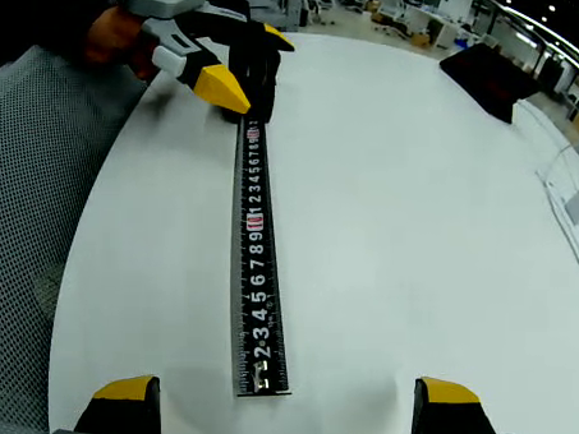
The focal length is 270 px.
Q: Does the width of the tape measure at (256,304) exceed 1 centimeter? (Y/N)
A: Y
